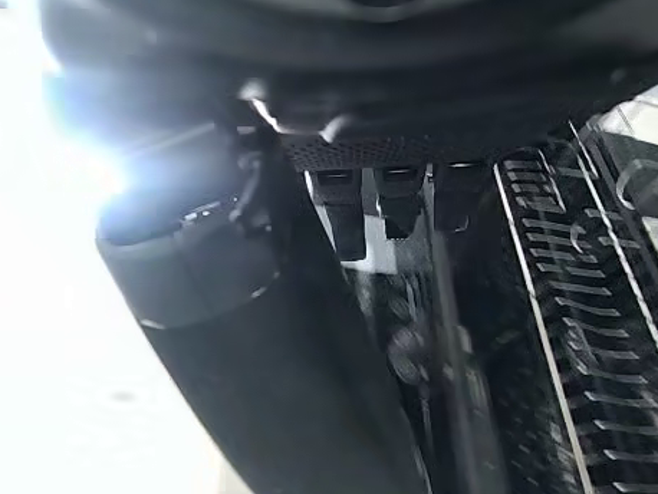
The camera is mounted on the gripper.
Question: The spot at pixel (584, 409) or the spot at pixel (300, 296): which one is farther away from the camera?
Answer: The spot at pixel (584, 409)

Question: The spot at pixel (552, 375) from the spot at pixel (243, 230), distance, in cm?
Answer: 38 centimeters

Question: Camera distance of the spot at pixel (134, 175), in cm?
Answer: 7 centimeters

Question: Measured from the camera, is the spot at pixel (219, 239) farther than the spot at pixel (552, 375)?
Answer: Nope

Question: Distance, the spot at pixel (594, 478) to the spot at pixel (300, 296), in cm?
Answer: 36 centimeters

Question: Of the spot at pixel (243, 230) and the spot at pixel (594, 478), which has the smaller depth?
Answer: The spot at pixel (243, 230)

